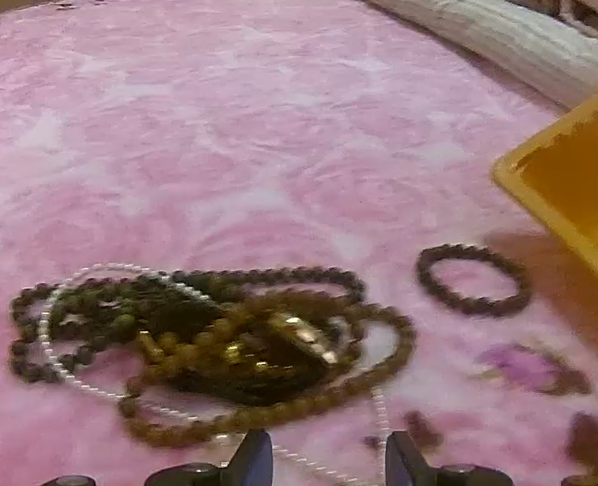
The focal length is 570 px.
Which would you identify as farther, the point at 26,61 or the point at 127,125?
the point at 26,61

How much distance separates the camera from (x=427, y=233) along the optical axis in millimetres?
332

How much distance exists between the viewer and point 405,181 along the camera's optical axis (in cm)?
39.9

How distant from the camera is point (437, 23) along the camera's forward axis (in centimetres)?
79.3

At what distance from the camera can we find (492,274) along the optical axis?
292mm

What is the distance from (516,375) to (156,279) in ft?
0.511

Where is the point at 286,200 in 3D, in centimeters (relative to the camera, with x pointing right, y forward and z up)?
(-0.8, 36.3, 2.7)

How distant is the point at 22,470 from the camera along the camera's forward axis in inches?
6.55

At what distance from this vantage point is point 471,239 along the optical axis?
0.328 metres

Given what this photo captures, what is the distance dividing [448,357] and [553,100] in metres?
0.450

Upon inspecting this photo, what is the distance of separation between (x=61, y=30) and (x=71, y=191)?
23.85 inches

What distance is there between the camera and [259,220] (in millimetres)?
335

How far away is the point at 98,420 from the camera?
0.190 m

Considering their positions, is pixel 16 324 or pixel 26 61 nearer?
pixel 16 324

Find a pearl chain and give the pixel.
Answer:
(196, 295)

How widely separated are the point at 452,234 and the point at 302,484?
203 millimetres

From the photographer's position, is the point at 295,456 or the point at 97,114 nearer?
the point at 295,456

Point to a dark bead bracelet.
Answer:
(473, 279)

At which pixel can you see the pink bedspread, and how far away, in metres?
(115,123), 0.480 metres

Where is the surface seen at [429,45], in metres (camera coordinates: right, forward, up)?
(0.186, 0.786, 0.291)
